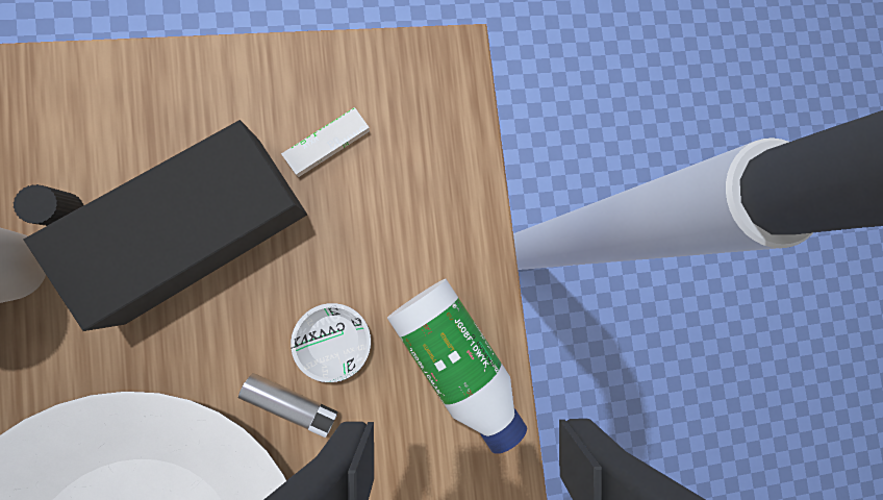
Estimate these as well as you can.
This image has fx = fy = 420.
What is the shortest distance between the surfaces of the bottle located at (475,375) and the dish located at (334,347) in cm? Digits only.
1.7
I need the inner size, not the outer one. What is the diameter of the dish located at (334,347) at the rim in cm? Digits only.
4.9
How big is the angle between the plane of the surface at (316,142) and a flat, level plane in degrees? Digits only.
0
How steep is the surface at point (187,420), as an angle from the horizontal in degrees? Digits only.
21
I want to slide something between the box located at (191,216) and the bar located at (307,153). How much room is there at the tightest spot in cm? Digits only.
0.8
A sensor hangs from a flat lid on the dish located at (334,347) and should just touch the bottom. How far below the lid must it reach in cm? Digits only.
1.0
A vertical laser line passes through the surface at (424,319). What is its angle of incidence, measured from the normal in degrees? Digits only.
10
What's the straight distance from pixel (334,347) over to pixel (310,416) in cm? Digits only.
4.7
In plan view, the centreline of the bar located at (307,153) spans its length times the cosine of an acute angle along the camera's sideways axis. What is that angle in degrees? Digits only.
36
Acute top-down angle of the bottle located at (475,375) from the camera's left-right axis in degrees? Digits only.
56
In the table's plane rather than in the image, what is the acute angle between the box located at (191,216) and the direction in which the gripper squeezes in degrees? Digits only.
33
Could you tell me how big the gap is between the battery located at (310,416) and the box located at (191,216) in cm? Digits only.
7.6
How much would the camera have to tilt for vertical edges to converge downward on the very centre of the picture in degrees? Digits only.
8
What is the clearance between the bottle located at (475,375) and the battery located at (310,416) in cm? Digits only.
6.6
